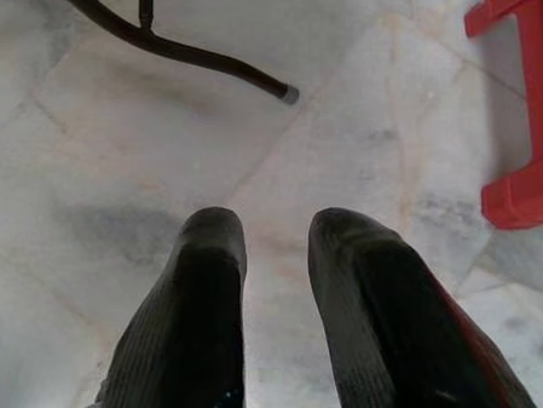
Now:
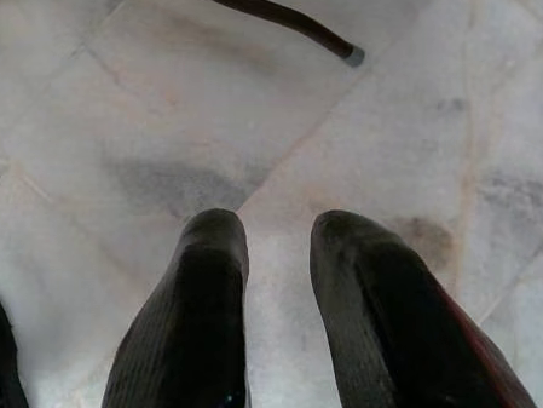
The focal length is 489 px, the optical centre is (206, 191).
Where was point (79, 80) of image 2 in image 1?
[26, 132]
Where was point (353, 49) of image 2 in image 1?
[288, 88]
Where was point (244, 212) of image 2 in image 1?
hidden
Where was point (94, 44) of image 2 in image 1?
[40, 96]
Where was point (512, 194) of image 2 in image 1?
[445, 215]
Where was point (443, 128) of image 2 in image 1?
[377, 158]
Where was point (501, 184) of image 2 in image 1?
[434, 206]
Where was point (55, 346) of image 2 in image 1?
[14, 402]
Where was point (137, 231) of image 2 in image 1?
[92, 277]
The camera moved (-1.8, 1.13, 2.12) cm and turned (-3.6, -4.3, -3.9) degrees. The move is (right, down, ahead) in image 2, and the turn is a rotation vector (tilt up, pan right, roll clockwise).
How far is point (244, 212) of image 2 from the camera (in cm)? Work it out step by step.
Same point in image 1: hidden, so can't triangulate
Estimated depth ≈ 65.5 cm
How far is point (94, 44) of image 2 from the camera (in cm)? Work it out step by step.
Same point in image 1: (40, 96)
Lens distortion: small
Corrected for the turn = (40, 96) rotated by (3.6, 4.3, 3.9) degrees = (86, 56)
Disparity in y = 56 − 44 = 12 px
Pixels from centre = 56 − 191 = -135 px
Depth = (focal length × move down − pixels from centre × move ahead) / disparity = (489 × 1.13 − (-135) × 2.12) / 12 = (552.57 − (-286.2)) / 12 = 838.77 / 12 = 69.9 cm
